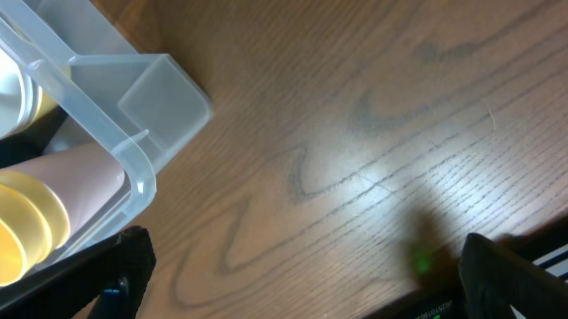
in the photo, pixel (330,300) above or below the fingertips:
below
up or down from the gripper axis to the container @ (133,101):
down
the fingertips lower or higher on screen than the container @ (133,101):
lower
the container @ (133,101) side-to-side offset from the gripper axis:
left by 16.0 cm
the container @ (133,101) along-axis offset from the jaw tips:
21.7 cm
